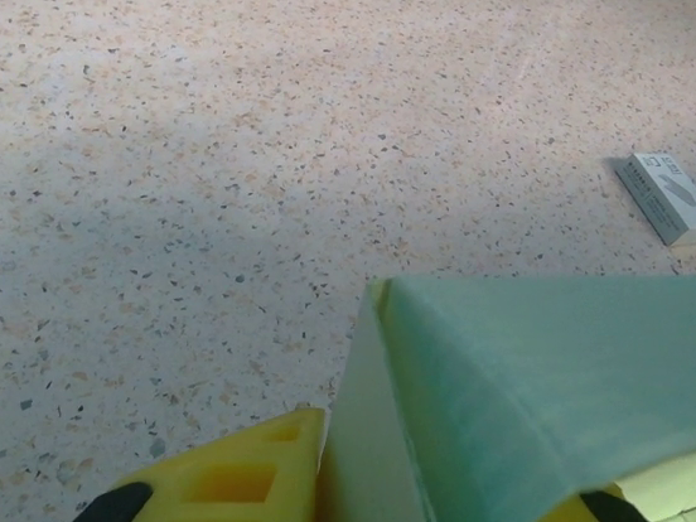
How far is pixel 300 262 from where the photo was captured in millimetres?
192

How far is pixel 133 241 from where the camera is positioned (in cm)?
17.8

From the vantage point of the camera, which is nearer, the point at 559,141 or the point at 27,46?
the point at 27,46

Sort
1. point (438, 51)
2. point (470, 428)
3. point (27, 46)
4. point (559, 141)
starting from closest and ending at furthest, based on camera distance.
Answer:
point (470, 428)
point (27, 46)
point (559, 141)
point (438, 51)

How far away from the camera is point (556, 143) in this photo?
284 mm

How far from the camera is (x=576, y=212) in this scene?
25.3 cm

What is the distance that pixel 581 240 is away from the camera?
242mm

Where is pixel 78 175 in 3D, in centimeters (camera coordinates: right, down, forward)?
(-10.3, -3.3, 18.7)

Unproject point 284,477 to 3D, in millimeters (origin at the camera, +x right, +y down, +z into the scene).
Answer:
(-9, 29, 66)

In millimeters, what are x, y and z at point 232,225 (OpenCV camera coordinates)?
(-45, -14, 193)

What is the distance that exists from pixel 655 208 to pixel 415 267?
15.3 centimetres

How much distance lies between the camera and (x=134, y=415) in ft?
0.48

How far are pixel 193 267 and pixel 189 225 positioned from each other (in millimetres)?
19

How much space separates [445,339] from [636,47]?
43.5 cm

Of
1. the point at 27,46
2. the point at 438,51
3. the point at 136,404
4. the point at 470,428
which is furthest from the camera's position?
the point at 438,51

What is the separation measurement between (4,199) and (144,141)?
0.183ft

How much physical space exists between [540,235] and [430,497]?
0.20 m

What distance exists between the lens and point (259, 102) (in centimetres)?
23.7

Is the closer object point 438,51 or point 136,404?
point 136,404

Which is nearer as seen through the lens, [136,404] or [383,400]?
[383,400]

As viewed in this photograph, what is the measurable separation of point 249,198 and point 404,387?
0.476 ft

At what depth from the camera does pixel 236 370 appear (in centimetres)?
16.2

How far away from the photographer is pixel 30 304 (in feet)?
0.51
